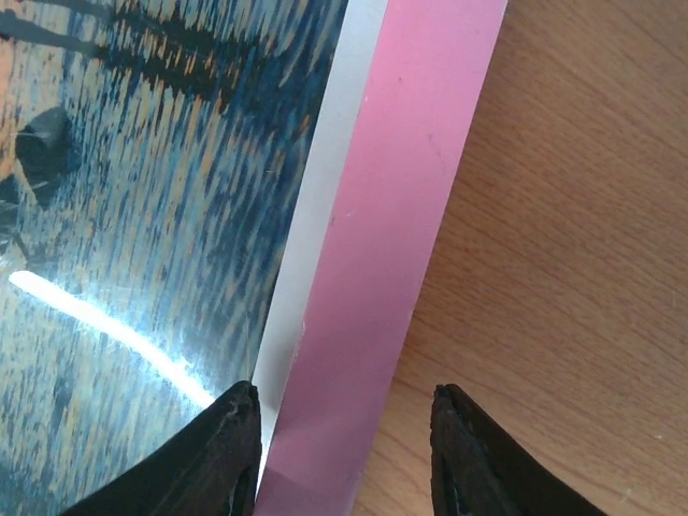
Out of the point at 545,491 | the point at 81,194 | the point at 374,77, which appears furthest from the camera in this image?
the point at 81,194

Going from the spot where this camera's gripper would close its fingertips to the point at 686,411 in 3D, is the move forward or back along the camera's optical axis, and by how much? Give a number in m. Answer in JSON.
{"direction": "forward", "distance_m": 0.018}

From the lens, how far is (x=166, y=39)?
92mm

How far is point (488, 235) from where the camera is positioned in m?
0.104

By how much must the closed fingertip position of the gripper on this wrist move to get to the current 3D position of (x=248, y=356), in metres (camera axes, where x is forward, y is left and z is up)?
(0.008, 0.025, 0.008)

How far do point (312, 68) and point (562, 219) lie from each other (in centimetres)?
7.0

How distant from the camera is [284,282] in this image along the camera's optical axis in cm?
10.0

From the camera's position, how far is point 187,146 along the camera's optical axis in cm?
9.5

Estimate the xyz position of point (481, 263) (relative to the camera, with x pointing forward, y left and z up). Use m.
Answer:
(0.105, -0.034, -0.002)

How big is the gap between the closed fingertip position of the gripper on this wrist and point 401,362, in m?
0.020

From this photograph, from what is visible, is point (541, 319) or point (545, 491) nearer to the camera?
point (545, 491)

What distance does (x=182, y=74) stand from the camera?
3.65 inches

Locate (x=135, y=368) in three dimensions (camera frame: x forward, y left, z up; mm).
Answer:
(104, 52, -28)

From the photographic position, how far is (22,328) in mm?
102

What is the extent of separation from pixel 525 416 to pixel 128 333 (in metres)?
0.105

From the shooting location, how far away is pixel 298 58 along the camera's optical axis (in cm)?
9.2

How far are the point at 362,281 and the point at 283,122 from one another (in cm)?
4.1

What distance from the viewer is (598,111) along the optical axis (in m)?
0.100

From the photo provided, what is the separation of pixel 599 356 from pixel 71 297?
135mm

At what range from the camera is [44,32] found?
91mm

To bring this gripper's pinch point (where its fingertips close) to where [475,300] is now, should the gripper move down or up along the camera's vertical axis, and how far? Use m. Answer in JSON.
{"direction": "up", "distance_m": 0.021}

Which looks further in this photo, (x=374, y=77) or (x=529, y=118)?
(x=529, y=118)

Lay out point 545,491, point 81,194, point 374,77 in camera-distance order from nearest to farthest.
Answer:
point 545,491
point 374,77
point 81,194

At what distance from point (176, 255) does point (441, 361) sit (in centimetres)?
7.1

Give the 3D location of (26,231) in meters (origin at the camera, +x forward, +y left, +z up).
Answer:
(0.098, 0.075, 0.006)

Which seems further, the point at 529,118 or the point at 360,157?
the point at 529,118
